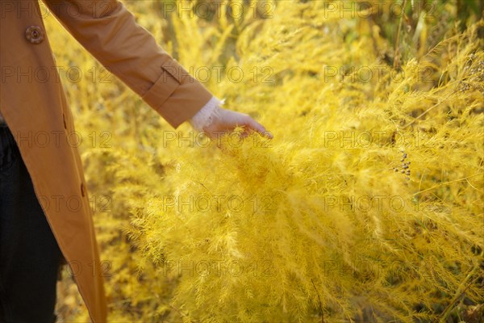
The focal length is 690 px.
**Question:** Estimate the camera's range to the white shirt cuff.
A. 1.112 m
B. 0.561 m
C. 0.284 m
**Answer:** A. 1.112 m

